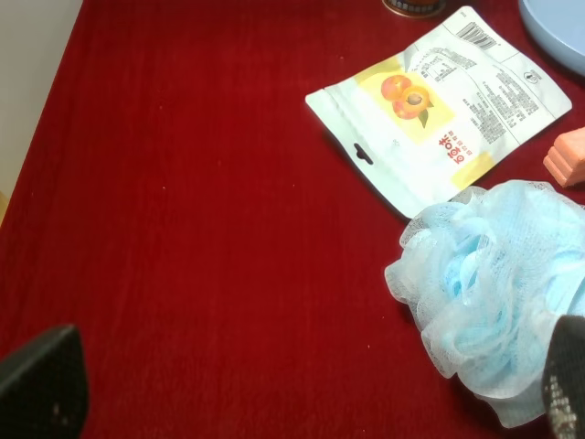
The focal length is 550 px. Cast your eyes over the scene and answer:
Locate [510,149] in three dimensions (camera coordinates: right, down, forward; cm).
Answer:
(17.4, -6.0, 45.6)

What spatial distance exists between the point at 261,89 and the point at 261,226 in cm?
14.0

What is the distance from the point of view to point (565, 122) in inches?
18.57

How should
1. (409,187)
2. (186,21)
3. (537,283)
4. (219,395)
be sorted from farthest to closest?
1. (186,21)
2. (409,187)
3. (219,395)
4. (537,283)

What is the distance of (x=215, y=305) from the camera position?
38.6 cm

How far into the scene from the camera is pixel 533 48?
1.692 ft

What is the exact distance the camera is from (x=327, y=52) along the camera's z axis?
0.514 metres

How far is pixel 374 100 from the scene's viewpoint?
46.0 cm

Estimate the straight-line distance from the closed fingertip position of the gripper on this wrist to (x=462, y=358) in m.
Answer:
0.183

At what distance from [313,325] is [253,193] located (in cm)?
11.8

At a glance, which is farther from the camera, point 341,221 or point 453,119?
point 453,119

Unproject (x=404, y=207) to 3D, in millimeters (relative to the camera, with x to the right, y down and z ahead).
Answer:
(80, -12, 417)

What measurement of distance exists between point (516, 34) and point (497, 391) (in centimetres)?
36.7

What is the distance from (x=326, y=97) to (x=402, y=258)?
6.40 inches

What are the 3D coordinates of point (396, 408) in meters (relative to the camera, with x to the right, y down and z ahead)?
(0.062, 0.117, 0.351)

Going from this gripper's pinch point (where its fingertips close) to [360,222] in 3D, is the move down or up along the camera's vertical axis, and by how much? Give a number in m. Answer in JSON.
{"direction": "up", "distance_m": 0.030}

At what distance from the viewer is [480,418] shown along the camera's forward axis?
0.348m

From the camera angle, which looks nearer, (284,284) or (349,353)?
(349,353)

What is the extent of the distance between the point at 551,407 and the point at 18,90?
0.452m

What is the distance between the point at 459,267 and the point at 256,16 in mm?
349

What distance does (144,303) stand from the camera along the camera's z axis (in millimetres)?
387

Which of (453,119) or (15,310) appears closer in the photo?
(15,310)

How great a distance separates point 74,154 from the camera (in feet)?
1.486

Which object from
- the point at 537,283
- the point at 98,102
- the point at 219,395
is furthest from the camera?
the point at 98,102

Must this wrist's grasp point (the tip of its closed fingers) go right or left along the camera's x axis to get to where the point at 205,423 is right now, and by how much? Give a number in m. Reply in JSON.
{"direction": "left", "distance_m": 0.061}

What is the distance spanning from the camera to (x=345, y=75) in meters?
0.499

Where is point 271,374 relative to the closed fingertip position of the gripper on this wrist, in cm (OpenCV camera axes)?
(-2.1, 6.9, 23.8)
